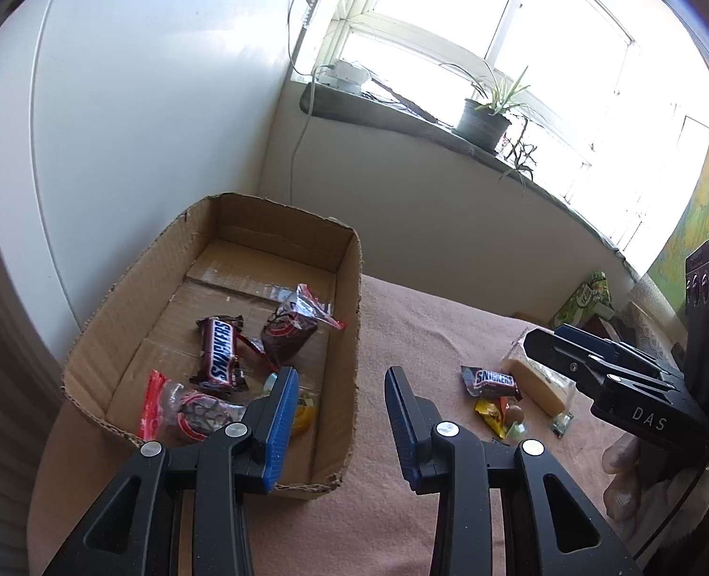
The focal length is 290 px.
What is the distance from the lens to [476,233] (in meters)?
0.75

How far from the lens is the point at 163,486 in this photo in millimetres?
49

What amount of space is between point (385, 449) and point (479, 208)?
0.69 m

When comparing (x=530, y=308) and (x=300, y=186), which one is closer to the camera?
(x=300, y=186)

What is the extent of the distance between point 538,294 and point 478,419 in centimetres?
85.9

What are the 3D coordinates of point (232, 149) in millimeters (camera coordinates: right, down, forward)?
(-195, -226, 404)

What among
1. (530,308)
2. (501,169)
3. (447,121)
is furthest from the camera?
(447,121)

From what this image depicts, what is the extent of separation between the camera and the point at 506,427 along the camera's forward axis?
0.796ft

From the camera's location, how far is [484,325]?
36.7 centimetres

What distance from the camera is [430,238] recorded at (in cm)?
76.6

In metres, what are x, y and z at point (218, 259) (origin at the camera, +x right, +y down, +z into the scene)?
(-0.141, -0.031, 0.278)

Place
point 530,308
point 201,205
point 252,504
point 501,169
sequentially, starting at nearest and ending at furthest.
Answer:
point 252,504
point 201,205
point 501,169
point 530,308

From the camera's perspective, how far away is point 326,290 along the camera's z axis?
0.999 ft

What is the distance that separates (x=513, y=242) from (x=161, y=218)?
85.8cm

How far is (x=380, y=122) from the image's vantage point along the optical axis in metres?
0.59

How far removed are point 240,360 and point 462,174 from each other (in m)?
0.67

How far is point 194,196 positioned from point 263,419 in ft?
1.13

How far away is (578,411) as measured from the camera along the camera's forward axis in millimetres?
297

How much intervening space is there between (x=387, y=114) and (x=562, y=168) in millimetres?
1406

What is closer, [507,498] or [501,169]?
[507,498]

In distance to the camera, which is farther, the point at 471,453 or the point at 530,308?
the point at 530,308

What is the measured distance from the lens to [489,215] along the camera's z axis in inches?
28.37

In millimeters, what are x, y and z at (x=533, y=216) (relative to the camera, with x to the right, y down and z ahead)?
(526, -214, 717)
